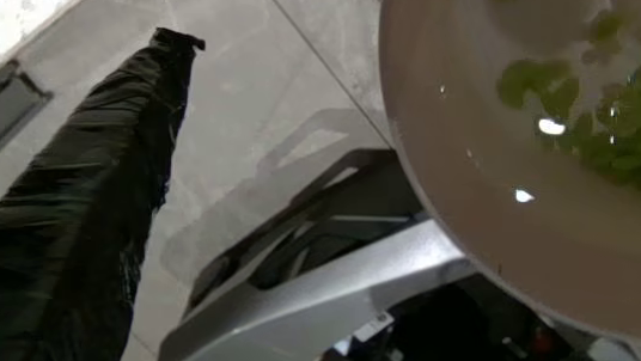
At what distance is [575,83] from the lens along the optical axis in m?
0.161

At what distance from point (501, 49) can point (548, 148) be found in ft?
0.078

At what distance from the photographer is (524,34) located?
0.157 m

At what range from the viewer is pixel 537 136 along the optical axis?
0.536 feet

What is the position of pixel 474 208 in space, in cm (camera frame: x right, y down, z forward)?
(3.0, 0.5, 15.1)

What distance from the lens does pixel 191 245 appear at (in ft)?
3.937

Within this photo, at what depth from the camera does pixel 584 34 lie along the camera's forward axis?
0.157 m

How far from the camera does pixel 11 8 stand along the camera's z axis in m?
0.181

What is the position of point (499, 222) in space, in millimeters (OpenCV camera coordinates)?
(35, 8, 154)

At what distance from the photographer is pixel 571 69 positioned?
160mm

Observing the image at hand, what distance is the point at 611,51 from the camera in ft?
0.518

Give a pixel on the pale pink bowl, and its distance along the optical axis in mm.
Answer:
(539, 221), 160 mm
